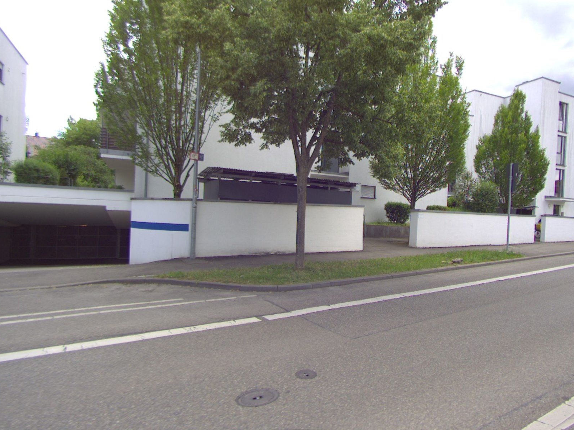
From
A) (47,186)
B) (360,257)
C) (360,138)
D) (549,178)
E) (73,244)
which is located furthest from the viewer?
(549,178)

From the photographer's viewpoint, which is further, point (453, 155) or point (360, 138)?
point (453, 155)

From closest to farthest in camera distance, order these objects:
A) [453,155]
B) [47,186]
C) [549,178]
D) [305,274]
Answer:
1. [305,274]
2. [47,186]
3. [453,155]
4. [549,178]

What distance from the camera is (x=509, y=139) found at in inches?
918

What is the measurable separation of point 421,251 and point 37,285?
37.7 feet

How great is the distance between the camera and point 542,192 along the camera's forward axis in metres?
30.1

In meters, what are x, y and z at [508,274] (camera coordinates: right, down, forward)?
(6.00, 1.54, 9.31)

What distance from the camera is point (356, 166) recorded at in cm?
2075

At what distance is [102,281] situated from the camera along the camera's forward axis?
7627mm

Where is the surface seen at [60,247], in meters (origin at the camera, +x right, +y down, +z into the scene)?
(-14.95, 2.10, 24.07)

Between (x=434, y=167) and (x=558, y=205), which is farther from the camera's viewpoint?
(x=558, y=205)

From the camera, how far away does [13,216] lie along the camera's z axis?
688 inches

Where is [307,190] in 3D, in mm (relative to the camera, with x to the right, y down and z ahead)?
(769, -854, 12814)

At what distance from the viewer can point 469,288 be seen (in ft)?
24.2

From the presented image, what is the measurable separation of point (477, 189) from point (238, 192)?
1835 cm

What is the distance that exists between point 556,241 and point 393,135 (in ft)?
60.8

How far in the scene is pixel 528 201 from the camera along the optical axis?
29811 millimetres

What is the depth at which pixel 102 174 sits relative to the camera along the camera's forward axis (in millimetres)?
36248

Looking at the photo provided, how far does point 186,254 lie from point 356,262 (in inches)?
190

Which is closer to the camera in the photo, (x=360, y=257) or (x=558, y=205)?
(x=360, y=257)

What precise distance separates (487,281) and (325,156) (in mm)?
5456

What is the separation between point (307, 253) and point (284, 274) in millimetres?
3797

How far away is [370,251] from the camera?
12.9m
